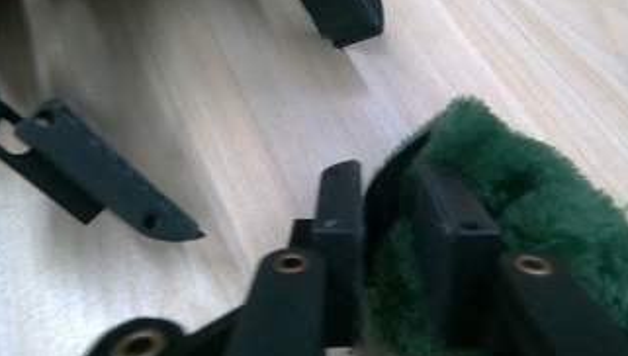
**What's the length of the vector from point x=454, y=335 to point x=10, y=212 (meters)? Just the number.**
0.115

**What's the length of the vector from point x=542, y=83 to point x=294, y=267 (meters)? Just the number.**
0.120

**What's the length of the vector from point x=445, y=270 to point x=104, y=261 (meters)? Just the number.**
0.087

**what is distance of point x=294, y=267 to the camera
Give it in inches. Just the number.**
2.6

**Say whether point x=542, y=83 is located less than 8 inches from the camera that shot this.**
yep

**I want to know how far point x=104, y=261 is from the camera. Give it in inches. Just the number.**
4.4

